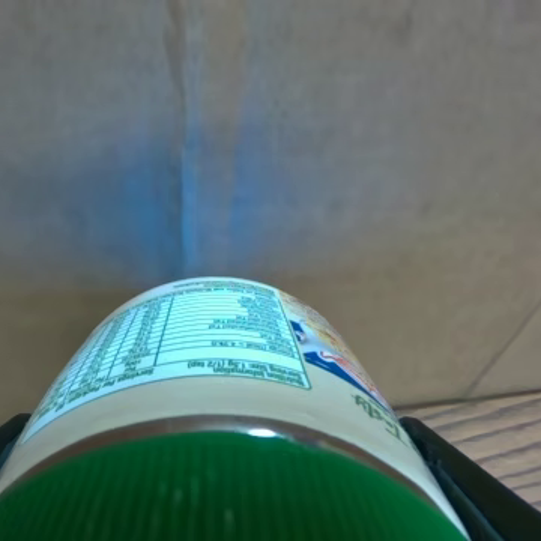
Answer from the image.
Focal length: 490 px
Along the camera's viewing axis, the green-lidded jar at [215, 433] is 5.9 centimeters out.
In the plane normal to the approach direction, the tool must move to align with the green-lidded jar at [215, 433] by 0.2 centimeters right and 2.9 centimeters up.
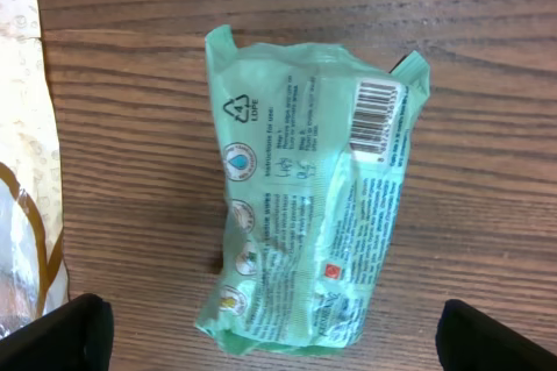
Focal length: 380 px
Along the camera's viewing axis, the teal packet at [314, 113] is 10.4 centimeters out.
In the plane normal to the approach direction, the tool must move to align with the teal packet at [314, 113] by 1.3 centimeters right and 4.4 centimeters up.
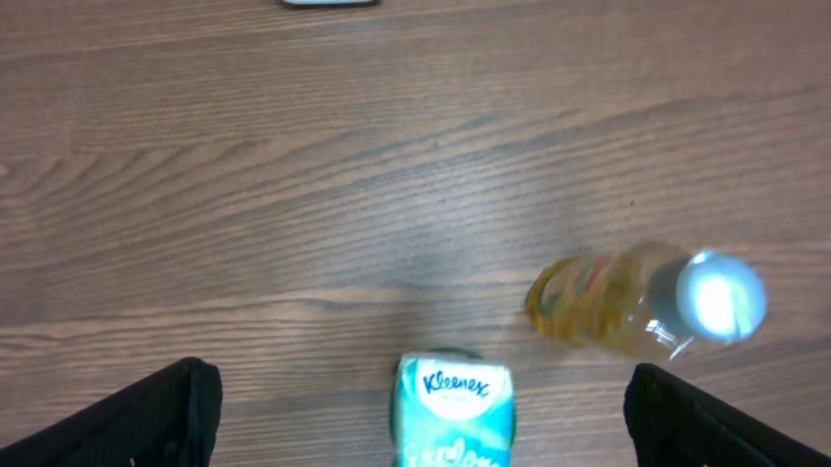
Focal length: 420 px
Along the camera's viewing axis, the bottle at [636, 300] is 16.9 centimeters out.
In the plane normal to the approach direction, the tool must move to align with the teal packet at [451, 415] by 1.6 centimeters right and 8.1 centimeters down.
